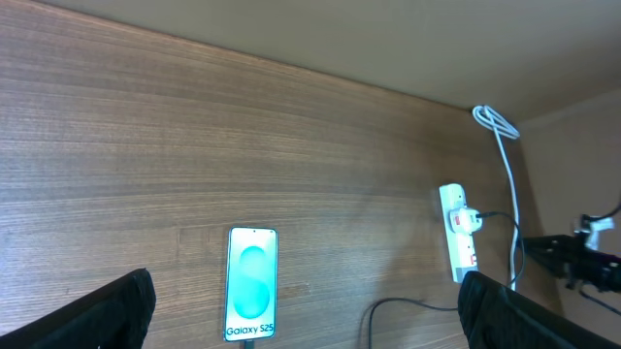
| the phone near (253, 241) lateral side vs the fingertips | left |
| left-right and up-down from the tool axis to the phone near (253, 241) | left 81 millimetres, then down 207 millimetres |
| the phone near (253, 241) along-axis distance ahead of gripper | 286 millimetres |
